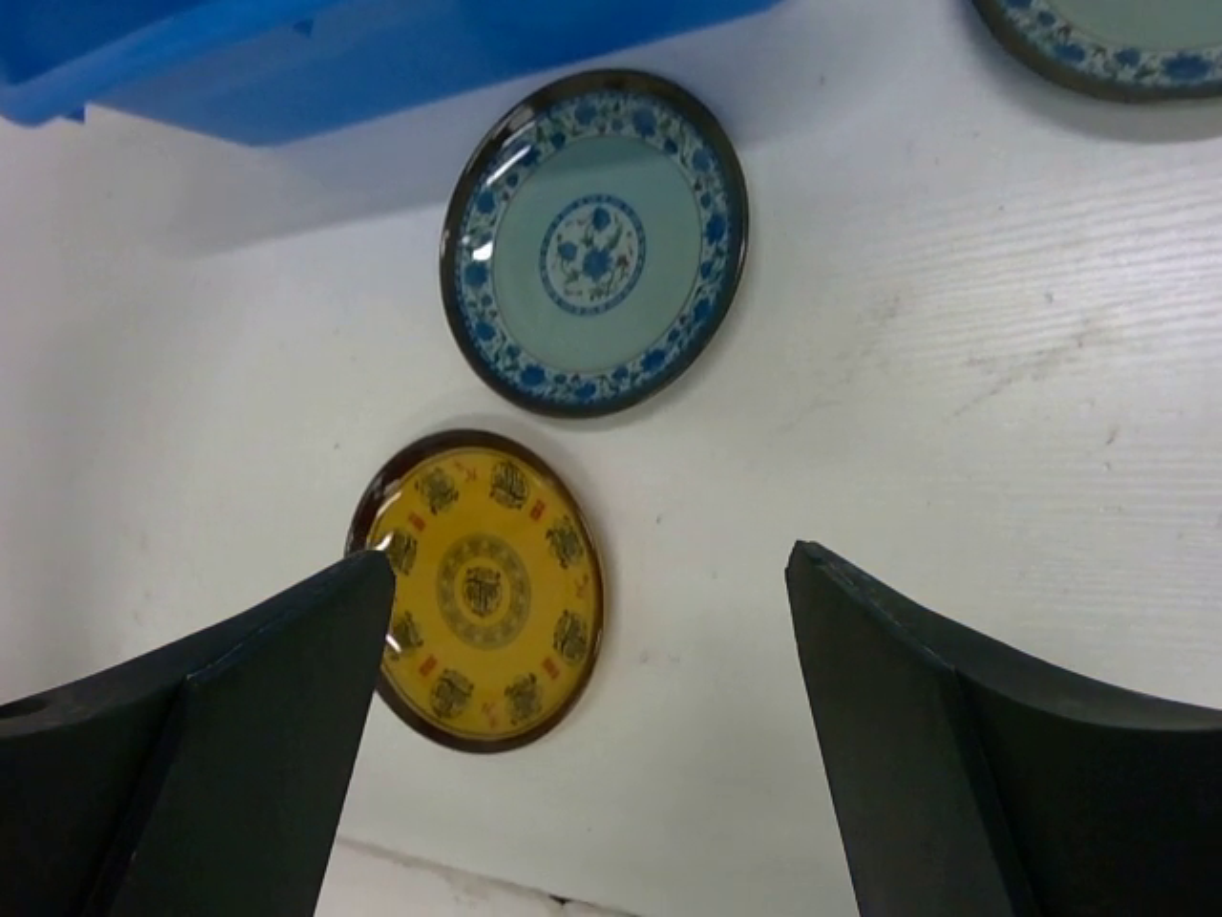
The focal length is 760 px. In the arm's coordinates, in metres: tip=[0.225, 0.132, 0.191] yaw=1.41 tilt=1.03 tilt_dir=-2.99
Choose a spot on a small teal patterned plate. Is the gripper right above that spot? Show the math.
Small teal patterned plate: pixel (596, 237)
Spot straight below the gripper: (795, 540)
Gap right in the picture ≈ -0.081 m
Gap up in the picture ≈ 0.133 m
Picture right, in the arm's axes = (cos(yaw), sin(yaw)) = (cos(1.41), sin(1.41)) = (0.160, 0.987)
Picture up, in the arm's axes = (-sin(yaw), cos(yaw)) = (-0.987, 0.160)
Move = gap right · picture right + gap up · picture up = -0.081 · (0.160, 0.987) + 0.133 · (-0.987, 0.160) = (-0.144, -0.059) m
Target = tip + move = (0.225, 0.132) + (-0.144, -0.059) = (0.081, 0.073) m
Length of the move = √((-0.144)² + (-0.059)²) = 0.156 m
Lined up (within 0.02 m)? 0.156 ≥ 0.02, so no
